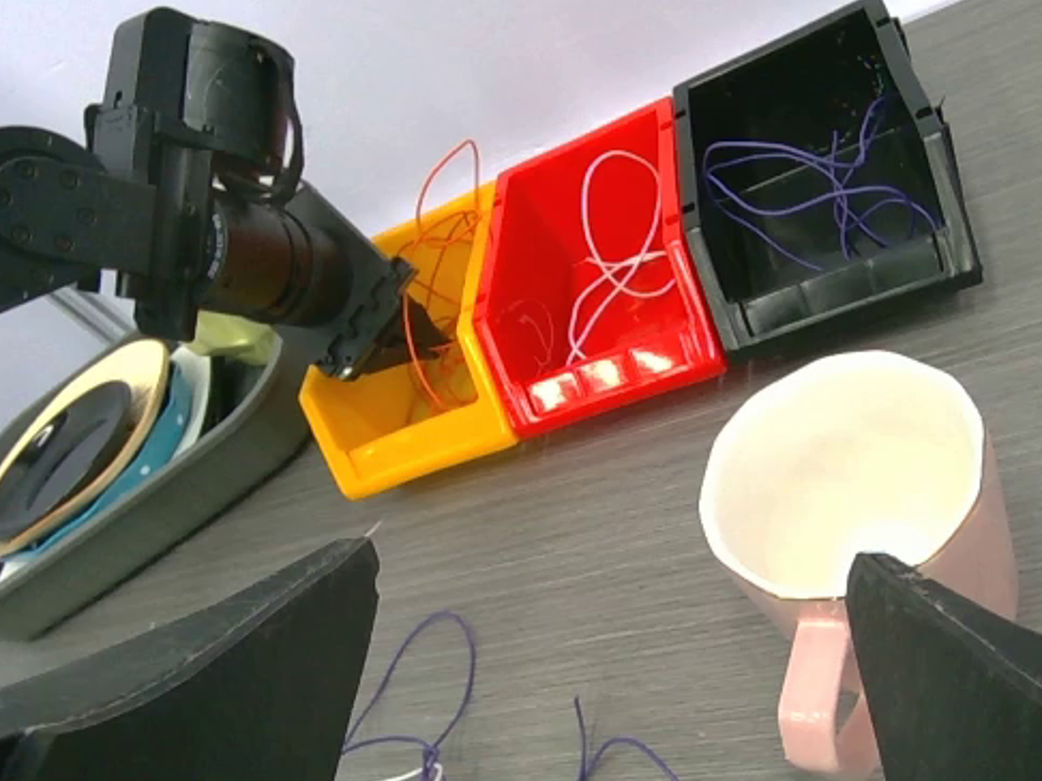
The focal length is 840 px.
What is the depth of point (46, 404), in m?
0.74
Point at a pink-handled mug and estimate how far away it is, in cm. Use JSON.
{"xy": [860, 453], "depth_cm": 27.2}
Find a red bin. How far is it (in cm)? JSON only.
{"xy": [545, 363], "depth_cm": 47.7}
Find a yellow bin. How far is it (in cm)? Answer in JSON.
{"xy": [384, 434], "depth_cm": 52.0}
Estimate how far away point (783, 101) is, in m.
0.48
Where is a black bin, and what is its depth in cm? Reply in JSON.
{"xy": [830, 89], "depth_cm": 46.9}
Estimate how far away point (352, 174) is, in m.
0.74
